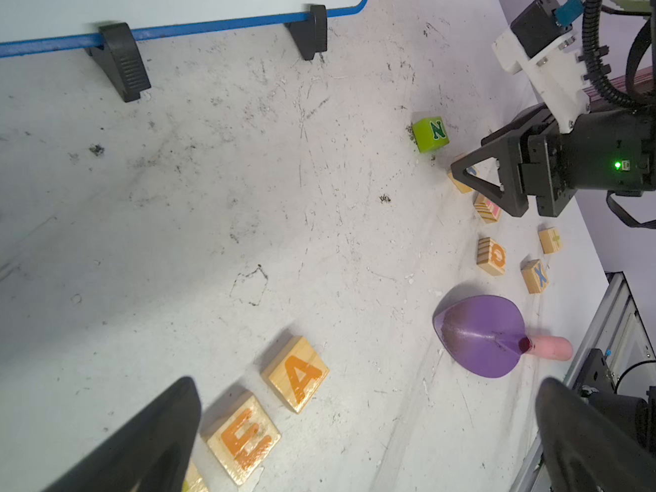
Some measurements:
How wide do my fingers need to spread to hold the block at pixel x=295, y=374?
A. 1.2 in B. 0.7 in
A.
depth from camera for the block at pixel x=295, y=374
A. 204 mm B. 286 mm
A.
